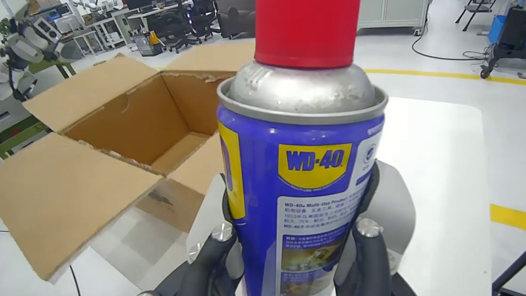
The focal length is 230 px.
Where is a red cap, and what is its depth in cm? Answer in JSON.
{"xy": [308, 11], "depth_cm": 6.0}
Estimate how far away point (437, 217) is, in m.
0.312
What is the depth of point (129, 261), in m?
0.350
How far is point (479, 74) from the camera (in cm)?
181.3
